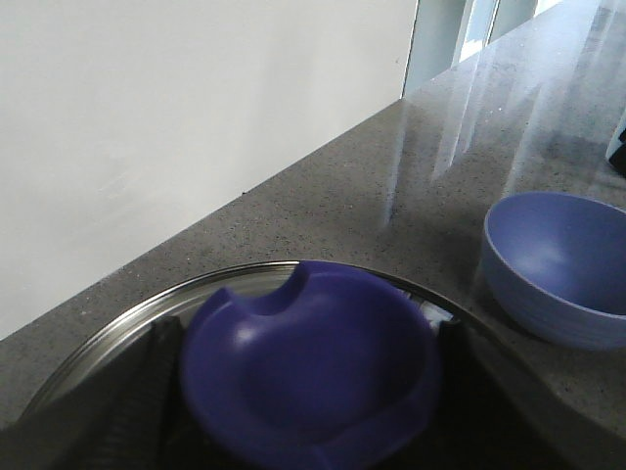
[INFO] depth reading for pixel x=233, y=408: 10.8 cm.
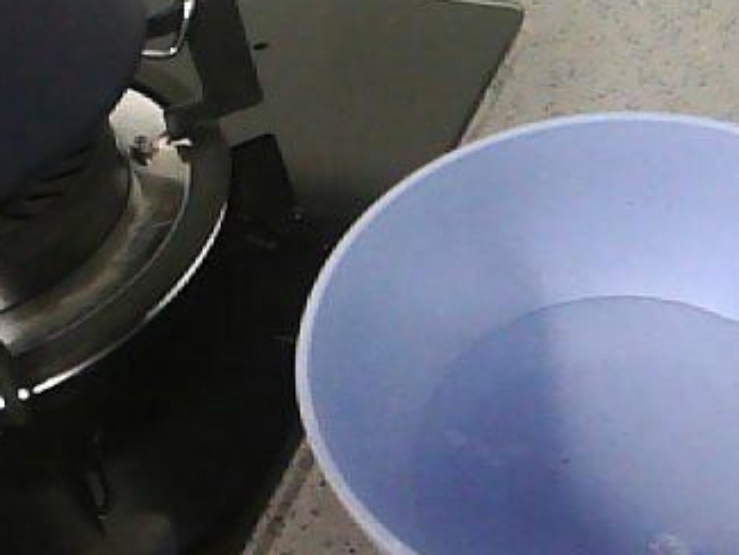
[INFO] depth reading for pixel x=715, y=1: 44.5 cm.
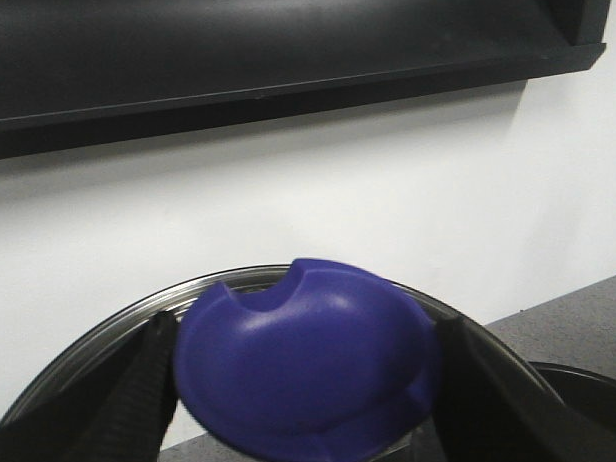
[INFO] depth reading for pixel x=274, y=154: 40.3 cm.
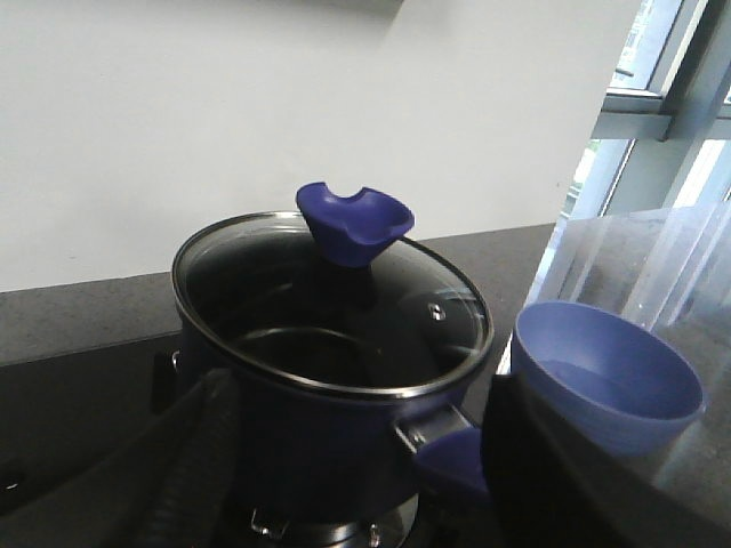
[INFO] depth reading for pixel x=565, y=250: 76.7 cm.
